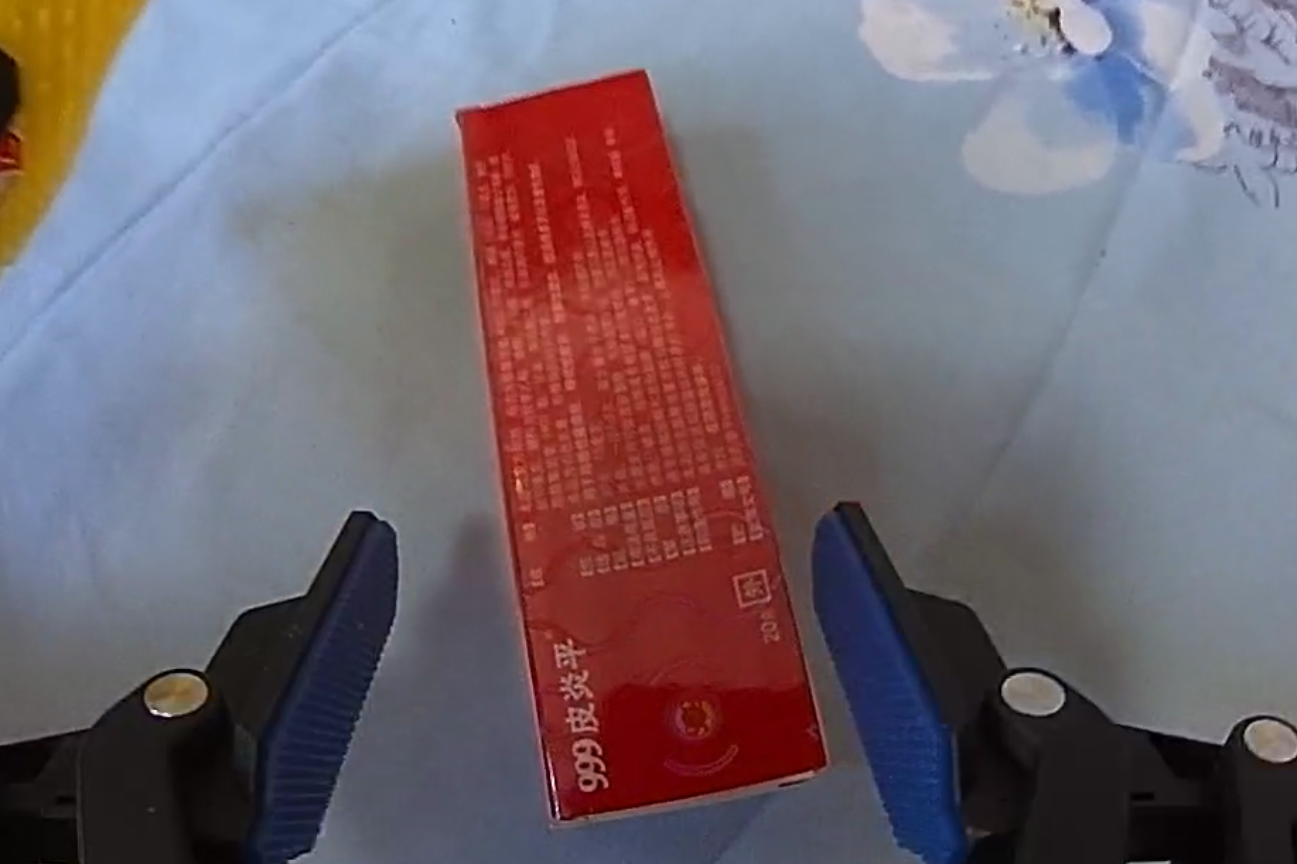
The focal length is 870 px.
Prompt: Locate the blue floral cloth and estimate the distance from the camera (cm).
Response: 1026,429, 14.9 centimetres

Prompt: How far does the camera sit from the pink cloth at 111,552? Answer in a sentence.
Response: I can't spot any pink cloth.

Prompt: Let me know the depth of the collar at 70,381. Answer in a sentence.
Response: I can't see the collar here.

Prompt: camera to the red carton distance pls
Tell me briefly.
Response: 13.2 centimetres from the camera.

